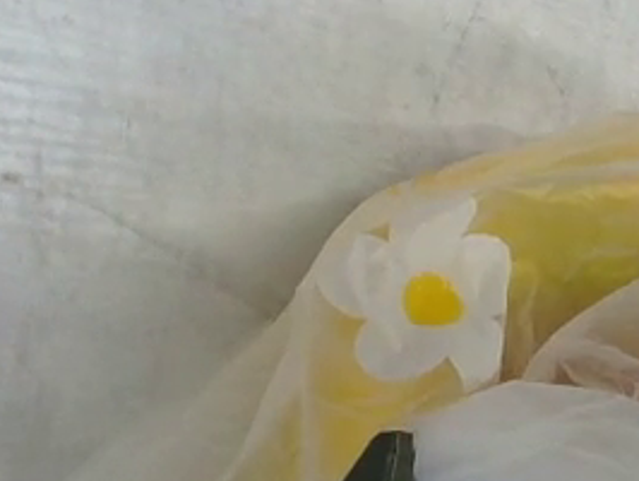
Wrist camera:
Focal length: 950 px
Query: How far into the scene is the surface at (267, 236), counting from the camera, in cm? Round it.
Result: 27 cm
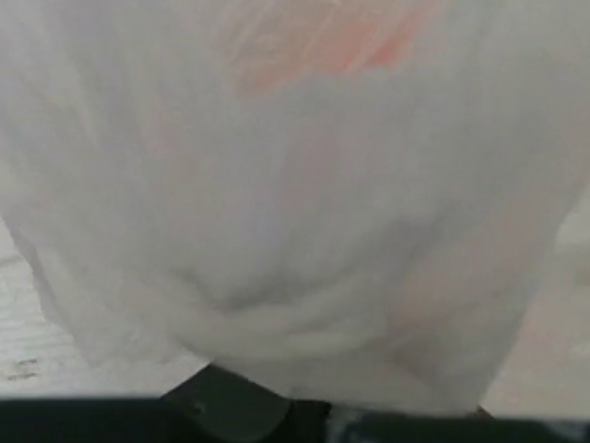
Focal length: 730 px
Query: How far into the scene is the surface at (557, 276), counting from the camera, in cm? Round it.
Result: 28 cm
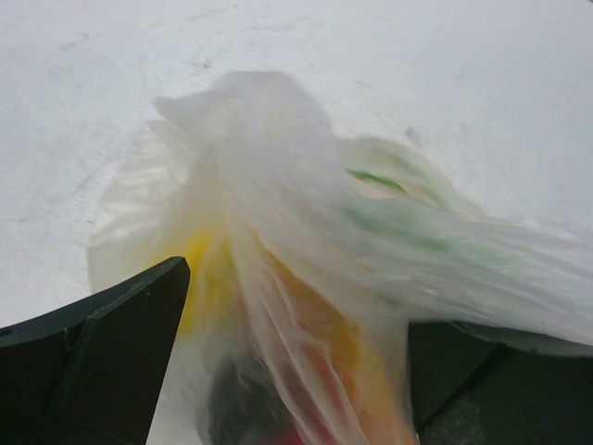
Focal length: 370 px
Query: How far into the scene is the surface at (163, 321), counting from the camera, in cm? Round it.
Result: 12 cm
